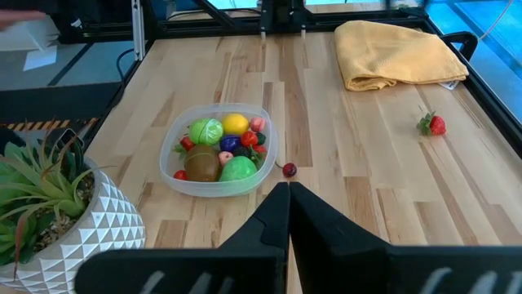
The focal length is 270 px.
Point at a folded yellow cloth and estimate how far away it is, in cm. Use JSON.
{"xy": [400, 53], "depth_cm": 53.9}
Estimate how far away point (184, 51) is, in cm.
68.0
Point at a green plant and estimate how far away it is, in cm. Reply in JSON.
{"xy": [56, 213], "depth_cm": 22.5}
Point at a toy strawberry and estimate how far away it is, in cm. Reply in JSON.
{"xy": [433, 123], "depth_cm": 42.8}
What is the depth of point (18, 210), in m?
0.213
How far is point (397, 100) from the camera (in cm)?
50.5
